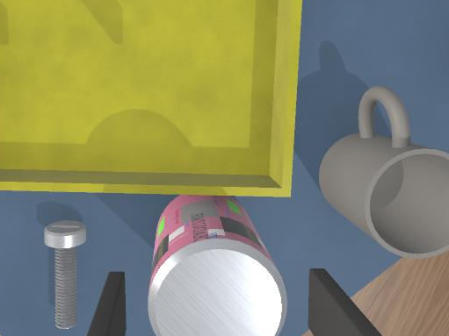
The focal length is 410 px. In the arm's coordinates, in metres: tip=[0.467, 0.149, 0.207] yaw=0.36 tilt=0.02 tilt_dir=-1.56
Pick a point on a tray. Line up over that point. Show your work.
Tray: pixel (128, 55)
Spot straight below the gripper: (196, 193)
Offset right in the picture ≈ -0.048 m
Offset up in the picture ≈ 0.095 m
Picture right, in the arm's axes = (cos(yaw), sin(yaw)) = (cos(0.36), sin(0.36)) = (0.936, 0.352)
Picture up, in the arm's axes = (-sin(yaw), cos(yaw)) = (-0.352, 0.936)
Move = offset right × picture right + offset up × picture up = -0.048 × (0.936, 0.352) + 0.095 × (-0.352, 0.936) = (-0.078, 0.072) m
Goal = tip + move = (0.467, 0.149) + (-0.078, 0.072) = (0.389, 0.221) m
Length of the move = √((-0.078)² + 0.072²) = 0.106 m
Already lined up (within 0.02 m)? 0.106 ≥ 0.02, so no
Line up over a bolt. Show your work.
Bolt: pixel (65, 268)
Spot straight below the gripper: (196, 193)
Offset right in the picture ≈ -0.097 m
Offset up in the picture ≈ -0.061 m
Picture right, in the arm's axes = (cos(yaw), sin(yaw)) = (cos(0.36), sin(0.36)) = (0.936, 0.352)
Picture up, in the arm's axes = (-sin(yaw), cos(yaw)) = (-0.352, 0.936)
Move = offset right × picture right + offset up × picture up = -0.097 × (0.936, 0.352) + (-0.061) × (-0.352, 0.936) = (-0.069, -0.091) m
Goal = tip + move = (0.467, 0.149) + (-0.069, -0.091) = (0.398, 0.058) m
Length of the move = √((-0.069)² + (-0.091)²) = 0.114 m
Already lined up (within 0.02 m)? 0.114 ≥ 0.02, so no
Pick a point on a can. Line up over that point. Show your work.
Can: pixel (213, 275)
Spot straight below the gripper: (196, 193)
Offset right in the picture ≈ 0.005 m
Offset up in the picture ≈ -0.024 m
Picture right, in the arm's axes = (cos(yaw), sin(yaw)) = (cos(0.36), sin(0.36)) = (0.936, 0.352)
Picture up, in the arm's axes = (-sin(yaw), cos(yaw)) = (-0.352, 0.936)
Move = offset right × picture right + offset up × picture up = 0.005 × (0.936, 0.352) + (-0.024) × (-0.352, 0.936) = (0.013, -0.021) m
Goal = tip + move = (0.467, 0.149) + (0.013, -0.021) = (0.480, 0.128) m
Length of the move = √(0.013² + (-0.021)²) = 0.025 m
Already lined up (within 0.02 m)? 0.025 ≥ 0.02, so no
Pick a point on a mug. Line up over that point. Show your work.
Mug: pixel (401, 192)
Spot straight below the gripper: (196, 193)
Offset right in the picture ≈ 0.157 m
Offset up in the picture ≈ -0.010 m
Picture right, in the arm's axes = (cos(yaw), sin(yaw)) = (cos(0.36), sin(0.36)) = (0.936, 0.352)
Picture up, in the arm's axes = (-sin(yaw), cos(yaw)) = (-0.352, 0.936)
Move = offset right × picture right + offset up × picture up = 0.157 × (0.936, 0.352) + (-0.010) × (-0.352, 0.936) = (0.150, 0.046) m
Goal = tip + move = (0.467, 0.149) + (0.150, 0.046) = (0.617, 0.195) m
Length of the move = √(0.150² + 0.046²) = 0.157 m
Already lined up (within 0.02 m)? 0.157 ≥ 0.02, so no
